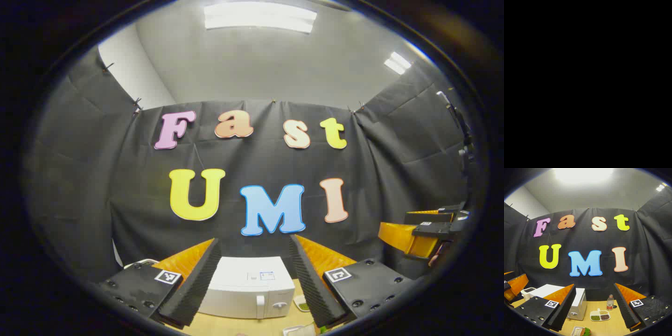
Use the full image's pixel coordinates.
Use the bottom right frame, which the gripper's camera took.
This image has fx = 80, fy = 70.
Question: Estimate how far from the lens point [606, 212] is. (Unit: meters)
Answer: Maybe 0.878 m.

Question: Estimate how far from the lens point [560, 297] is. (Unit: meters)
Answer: Maybe 0.087 m.

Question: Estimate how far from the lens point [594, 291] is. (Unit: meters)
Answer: Maybe 0.712 m.

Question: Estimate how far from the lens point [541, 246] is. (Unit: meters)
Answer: Maybe 0.822 m.

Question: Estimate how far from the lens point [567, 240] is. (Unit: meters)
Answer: Maybe 0.823 m.

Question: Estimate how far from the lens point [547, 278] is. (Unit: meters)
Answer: Maybe 0.761 m.

